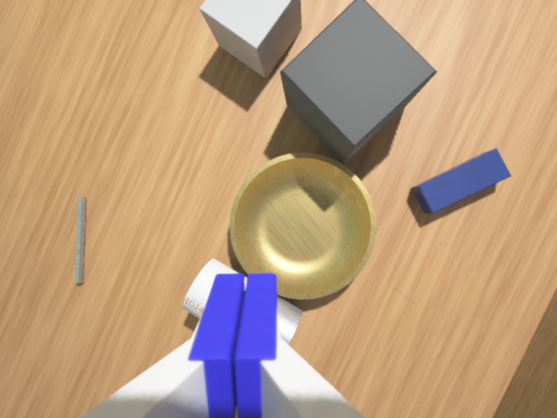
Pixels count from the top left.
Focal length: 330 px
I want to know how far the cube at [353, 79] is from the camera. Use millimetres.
152 millimetres or so.

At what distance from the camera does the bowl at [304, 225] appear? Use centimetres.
20 centimetres, roughly.

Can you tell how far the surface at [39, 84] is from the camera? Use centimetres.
That's 22 centimetres.

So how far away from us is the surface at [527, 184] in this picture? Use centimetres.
About 19 centimetres from the camera.

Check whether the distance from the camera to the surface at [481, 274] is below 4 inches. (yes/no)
No.

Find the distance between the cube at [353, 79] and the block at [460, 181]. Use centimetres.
They're about 9 centimetres apart.

